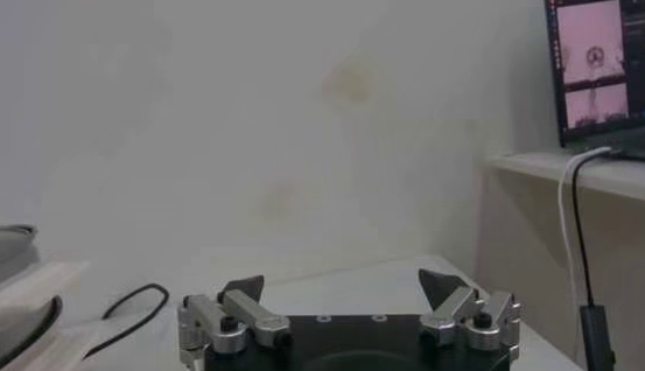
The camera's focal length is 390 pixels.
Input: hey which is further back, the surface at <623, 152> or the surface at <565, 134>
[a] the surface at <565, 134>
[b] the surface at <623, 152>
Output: a
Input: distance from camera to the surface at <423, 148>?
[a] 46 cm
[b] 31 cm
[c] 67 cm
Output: c
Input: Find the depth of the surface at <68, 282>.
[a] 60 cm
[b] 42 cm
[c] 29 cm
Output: c
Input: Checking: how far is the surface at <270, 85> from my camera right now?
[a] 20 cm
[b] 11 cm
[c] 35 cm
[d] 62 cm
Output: d
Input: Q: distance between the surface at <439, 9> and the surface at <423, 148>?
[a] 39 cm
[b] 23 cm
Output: b
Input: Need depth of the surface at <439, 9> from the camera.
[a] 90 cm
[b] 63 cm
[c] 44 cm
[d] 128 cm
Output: b
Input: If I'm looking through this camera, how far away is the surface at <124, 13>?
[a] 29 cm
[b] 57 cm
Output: b
